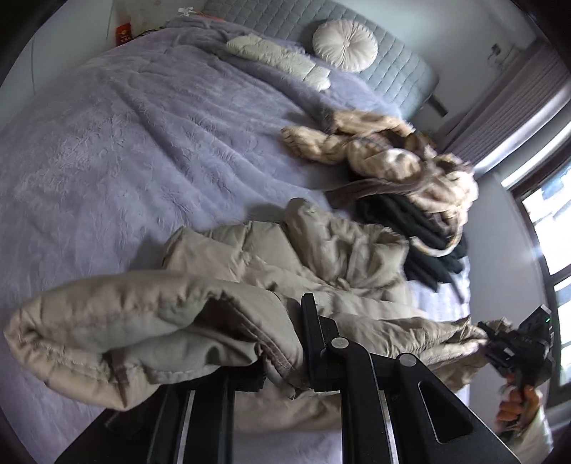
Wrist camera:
Q: When you look at this picture and think about how far things are from the camera, which would you say is nearer, point 277,180 or point 326,302?
A: point 326,302
Q: How far is it from point 305,135 over to point 277,180? [millimetres]
A: 145
Q: What is the distance between point 385,299 and point 457,152, measured point to point? [millimetres]
A: 1179
